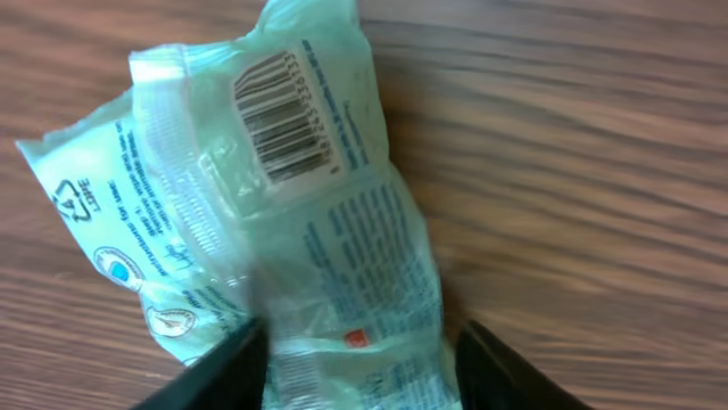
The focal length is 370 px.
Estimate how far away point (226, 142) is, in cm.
7.7
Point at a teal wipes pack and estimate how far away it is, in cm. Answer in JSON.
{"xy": [223, 183], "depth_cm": 7.8}
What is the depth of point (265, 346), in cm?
9.2
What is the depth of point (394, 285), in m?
0.092
